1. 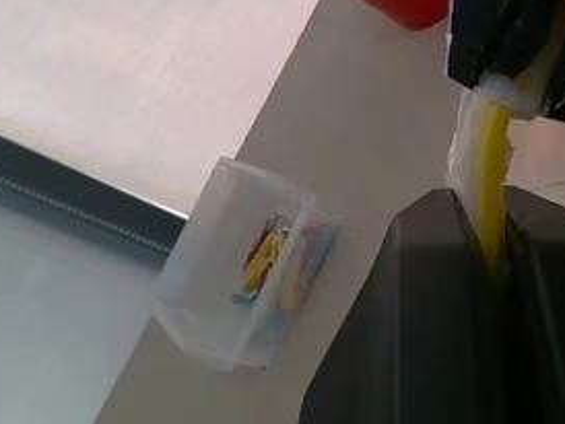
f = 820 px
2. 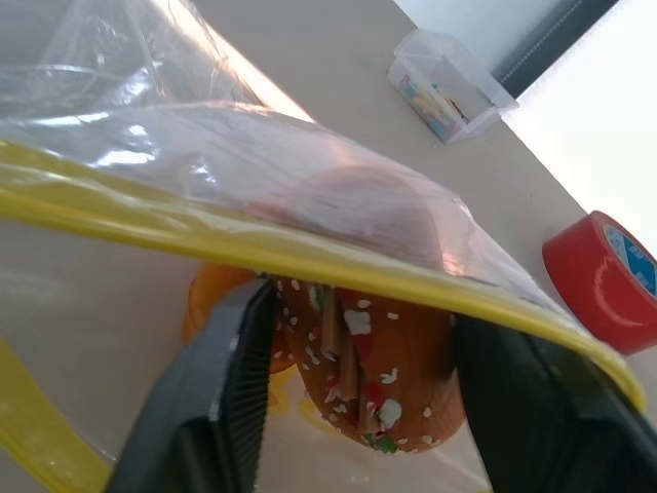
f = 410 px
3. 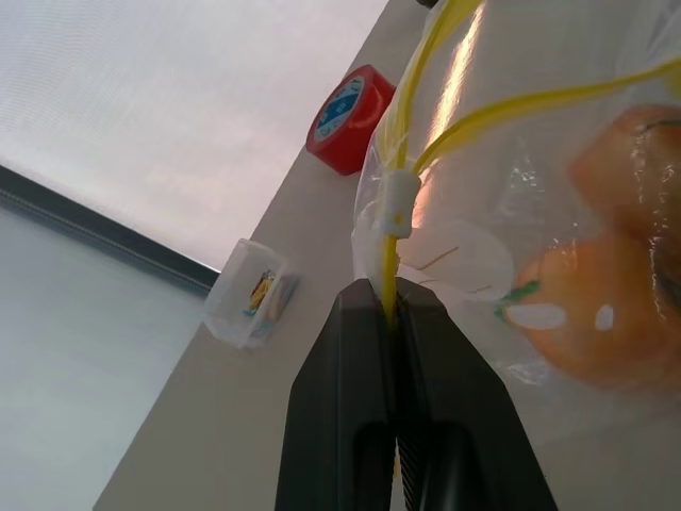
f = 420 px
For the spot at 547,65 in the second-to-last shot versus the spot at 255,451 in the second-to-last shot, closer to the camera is the spot at 255,451 in the second-to-last shot.
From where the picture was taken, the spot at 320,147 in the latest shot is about 432 millimetres away.
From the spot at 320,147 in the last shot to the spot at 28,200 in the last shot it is 564 millimetres.
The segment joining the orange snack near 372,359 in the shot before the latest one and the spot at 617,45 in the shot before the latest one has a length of 767 millimetres.
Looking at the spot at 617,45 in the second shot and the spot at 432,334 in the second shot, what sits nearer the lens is the spot at 432,334 in the second shot.
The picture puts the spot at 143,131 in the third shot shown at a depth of 723 millimetres.
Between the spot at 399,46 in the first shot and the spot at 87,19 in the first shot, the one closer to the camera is the spot at 399,46 in the first shot.
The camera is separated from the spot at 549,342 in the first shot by 65 millimetres.
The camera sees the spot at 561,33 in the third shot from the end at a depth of 74 millimetres.
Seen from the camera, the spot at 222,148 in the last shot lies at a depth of 782 millimetres.
